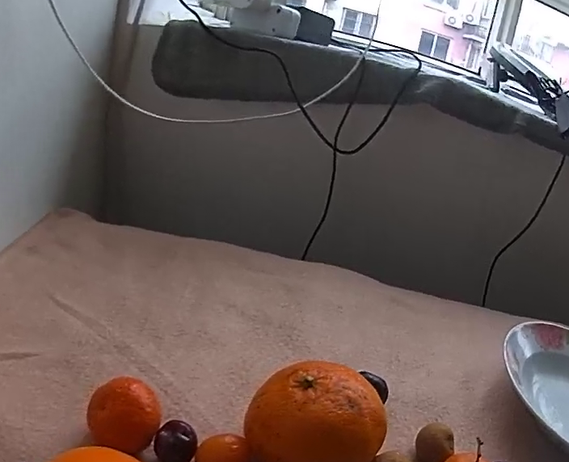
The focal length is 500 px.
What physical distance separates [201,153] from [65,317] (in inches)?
11.87

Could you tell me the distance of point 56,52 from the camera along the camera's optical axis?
40.1 cm

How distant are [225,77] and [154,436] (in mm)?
417

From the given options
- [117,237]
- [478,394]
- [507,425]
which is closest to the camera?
[507,425]

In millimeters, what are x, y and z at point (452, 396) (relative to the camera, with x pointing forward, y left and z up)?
(330, -123, -115)

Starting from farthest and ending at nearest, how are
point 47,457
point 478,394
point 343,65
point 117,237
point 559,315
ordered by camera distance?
point 559,315, point 343,65, point 117,237, point 478,394, point 47,457

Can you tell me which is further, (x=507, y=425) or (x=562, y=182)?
(x=562, y=182)

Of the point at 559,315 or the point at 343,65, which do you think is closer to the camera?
the point at 343,65

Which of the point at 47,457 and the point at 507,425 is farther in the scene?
the point at 507,425

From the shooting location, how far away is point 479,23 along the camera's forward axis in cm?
123.6

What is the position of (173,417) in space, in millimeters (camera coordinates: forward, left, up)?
(262, 63, -104)

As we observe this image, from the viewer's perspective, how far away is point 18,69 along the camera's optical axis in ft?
1.121

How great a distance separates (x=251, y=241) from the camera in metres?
0.609

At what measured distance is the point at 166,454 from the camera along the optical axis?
0.225 meters

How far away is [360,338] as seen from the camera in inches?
14.66

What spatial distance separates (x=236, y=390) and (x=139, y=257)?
171 millimetres

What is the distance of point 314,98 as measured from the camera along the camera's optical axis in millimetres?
540

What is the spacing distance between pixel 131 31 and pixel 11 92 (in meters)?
0.228

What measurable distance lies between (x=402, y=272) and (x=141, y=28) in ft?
1.416

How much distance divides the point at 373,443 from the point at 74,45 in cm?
42.8

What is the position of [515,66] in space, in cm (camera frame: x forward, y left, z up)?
(79.6, -41.0, 31.4)

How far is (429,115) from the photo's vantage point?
21.38 inches

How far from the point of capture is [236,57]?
533 mm
